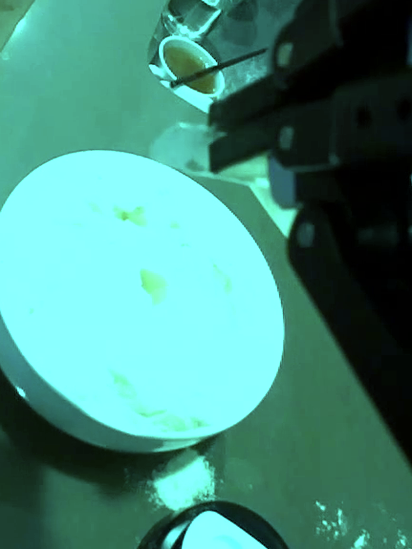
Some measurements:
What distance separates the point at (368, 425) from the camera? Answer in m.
about 0.482 m

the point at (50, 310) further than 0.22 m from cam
yes

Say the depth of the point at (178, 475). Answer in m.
about 0.387 m

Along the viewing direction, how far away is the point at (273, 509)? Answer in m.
about 0.409 m

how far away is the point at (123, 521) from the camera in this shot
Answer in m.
about 0.358 m

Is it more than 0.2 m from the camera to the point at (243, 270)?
yes

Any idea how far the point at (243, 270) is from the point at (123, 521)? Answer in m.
about 0.149 m

